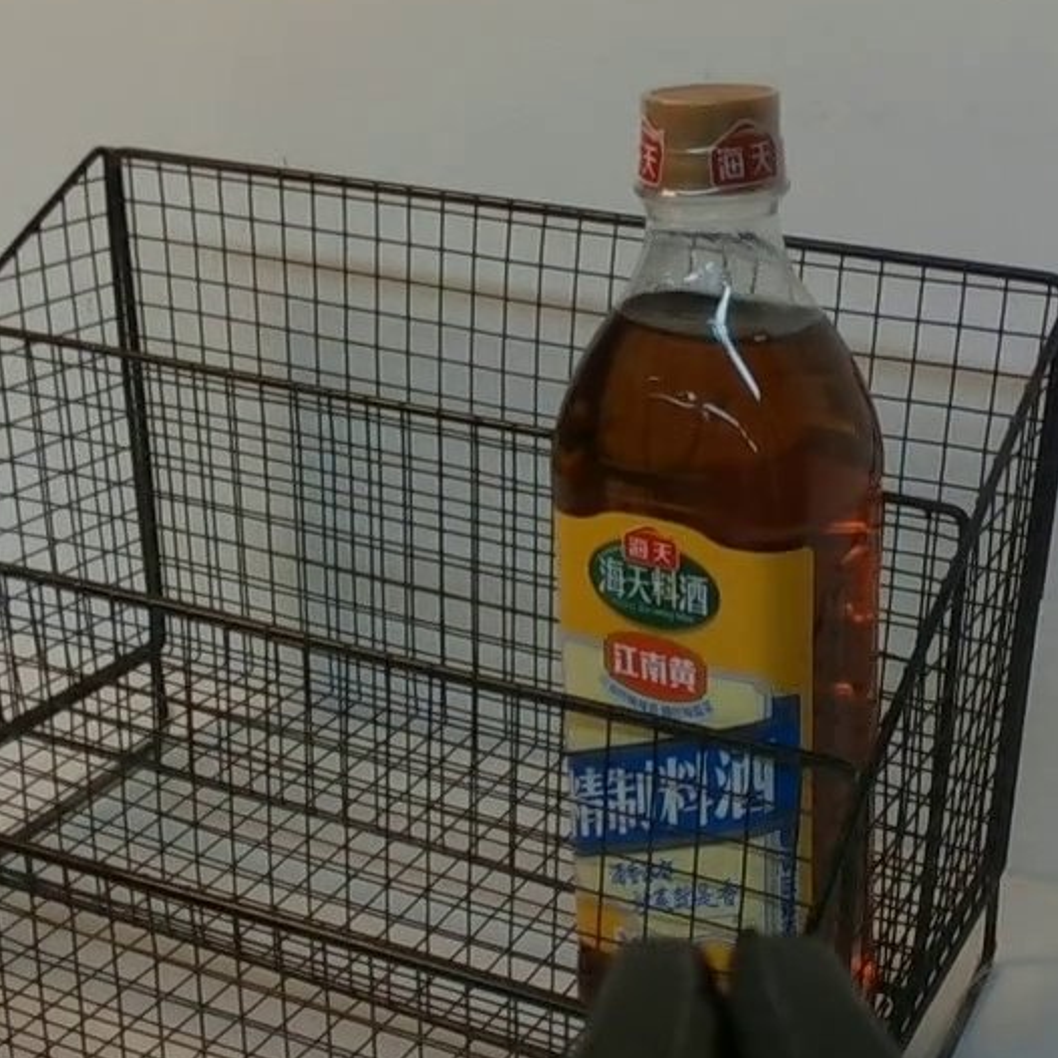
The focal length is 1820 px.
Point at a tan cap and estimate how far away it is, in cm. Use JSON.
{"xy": [711, 151], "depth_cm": 43.0}
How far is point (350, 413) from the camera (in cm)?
71.1
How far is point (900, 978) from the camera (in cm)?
54.0
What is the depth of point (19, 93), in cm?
73.6
